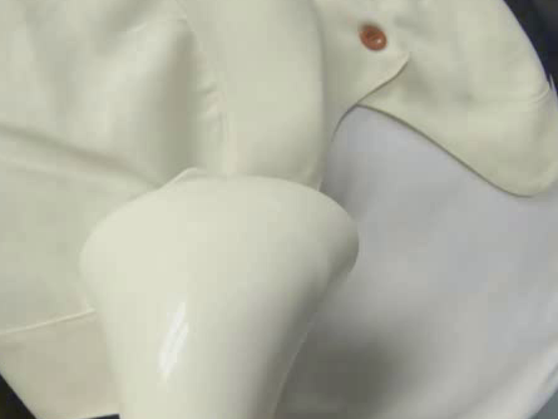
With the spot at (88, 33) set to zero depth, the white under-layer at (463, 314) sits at 6.0 centimeters.
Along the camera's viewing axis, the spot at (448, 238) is 20.0 centimeters out.
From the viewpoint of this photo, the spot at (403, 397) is 19.4 centimeters away.
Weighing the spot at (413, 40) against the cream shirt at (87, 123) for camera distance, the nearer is the cream shirt at (87, 123).
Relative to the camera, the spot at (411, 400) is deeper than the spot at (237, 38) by 3.6 centimeters.
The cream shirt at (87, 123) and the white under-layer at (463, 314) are 21.3 centimeters apart.
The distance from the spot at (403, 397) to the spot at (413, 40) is 21.0 centimeters.
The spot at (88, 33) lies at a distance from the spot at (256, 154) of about 9.3 centimeters.
